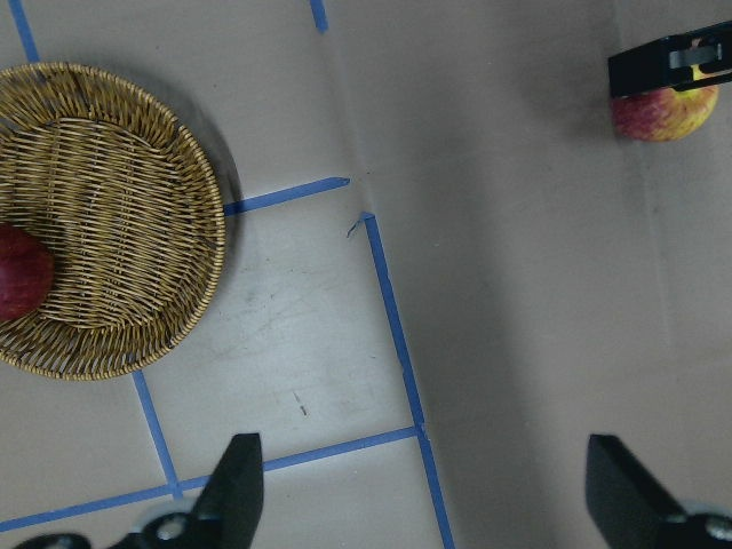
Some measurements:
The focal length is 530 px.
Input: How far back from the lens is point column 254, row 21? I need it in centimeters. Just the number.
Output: 43.3
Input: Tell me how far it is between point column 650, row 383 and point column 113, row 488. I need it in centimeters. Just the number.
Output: 50.6
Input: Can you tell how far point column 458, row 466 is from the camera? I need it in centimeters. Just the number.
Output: 49.4
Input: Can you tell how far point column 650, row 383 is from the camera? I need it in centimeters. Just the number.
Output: 48.3
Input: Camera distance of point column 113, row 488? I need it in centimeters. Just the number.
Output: 49.4
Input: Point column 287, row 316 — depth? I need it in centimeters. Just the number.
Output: 47.1
